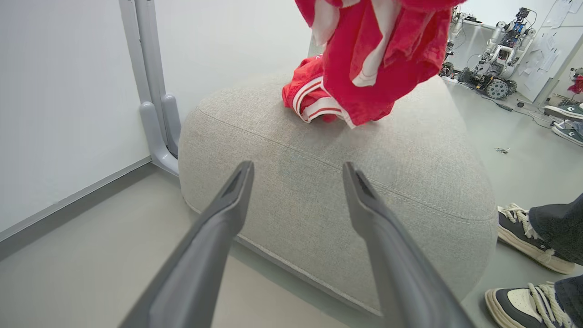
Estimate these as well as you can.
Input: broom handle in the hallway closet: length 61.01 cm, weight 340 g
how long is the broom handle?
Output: 61.01 cm
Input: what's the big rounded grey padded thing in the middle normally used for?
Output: it looks like a padded seat or ottoman, so it's normally for sitting on.
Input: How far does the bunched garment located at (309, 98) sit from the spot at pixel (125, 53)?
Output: approx. 17.7 in
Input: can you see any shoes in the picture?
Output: yes, on the right
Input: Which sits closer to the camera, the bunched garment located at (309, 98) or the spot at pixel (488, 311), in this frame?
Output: the bunched garment located at (309, 98)
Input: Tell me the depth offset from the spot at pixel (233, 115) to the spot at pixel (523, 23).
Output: approx. 56.5 in
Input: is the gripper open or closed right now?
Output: it's open
